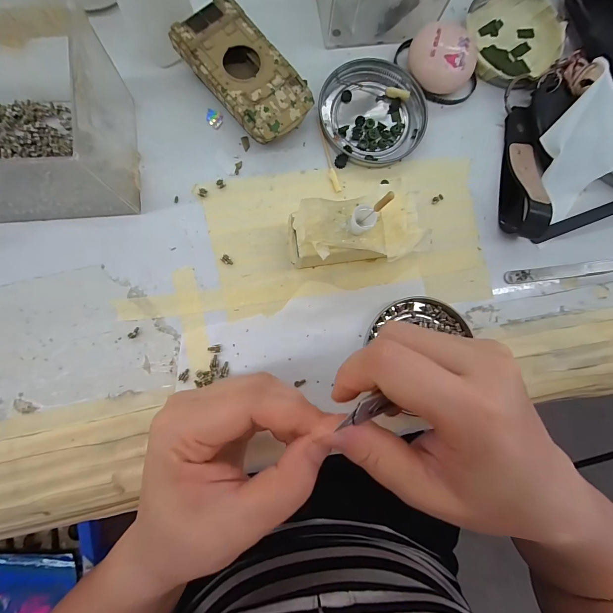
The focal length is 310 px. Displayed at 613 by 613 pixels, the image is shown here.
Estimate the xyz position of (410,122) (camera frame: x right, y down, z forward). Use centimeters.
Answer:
(8.0, -14.1, 23.7)

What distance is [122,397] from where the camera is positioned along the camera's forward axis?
0.205 meters

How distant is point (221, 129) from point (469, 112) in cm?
19.1

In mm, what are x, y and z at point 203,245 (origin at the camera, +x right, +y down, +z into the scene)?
(-72, -43, 218)

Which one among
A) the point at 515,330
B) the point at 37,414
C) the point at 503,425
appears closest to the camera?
the point at 503,425

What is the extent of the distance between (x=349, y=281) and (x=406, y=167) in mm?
99

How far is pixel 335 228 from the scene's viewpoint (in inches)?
7.52

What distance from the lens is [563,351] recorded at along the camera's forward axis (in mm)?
227

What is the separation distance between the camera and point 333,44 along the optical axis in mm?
239

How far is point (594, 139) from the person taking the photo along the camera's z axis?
23.4 centimetres

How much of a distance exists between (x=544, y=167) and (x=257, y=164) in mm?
212

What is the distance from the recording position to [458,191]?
0.767 feet

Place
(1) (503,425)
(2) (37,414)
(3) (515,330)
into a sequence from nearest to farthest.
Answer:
(1) (503,425), (2) (37,414), (3) (515,330)

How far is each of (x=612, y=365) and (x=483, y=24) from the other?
28.3cm

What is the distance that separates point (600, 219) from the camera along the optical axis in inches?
9.43

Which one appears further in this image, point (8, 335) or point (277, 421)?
point (8, 335)

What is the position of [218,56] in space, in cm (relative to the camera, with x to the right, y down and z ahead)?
(-5.8, -16.6, 20.6)

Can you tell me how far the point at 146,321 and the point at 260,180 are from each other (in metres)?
0.127

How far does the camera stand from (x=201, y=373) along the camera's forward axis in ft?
0.677

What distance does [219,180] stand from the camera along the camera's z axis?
22.0 cm

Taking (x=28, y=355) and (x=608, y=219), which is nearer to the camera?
(x=28, y=355)

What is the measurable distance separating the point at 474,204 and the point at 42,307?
1.032ft
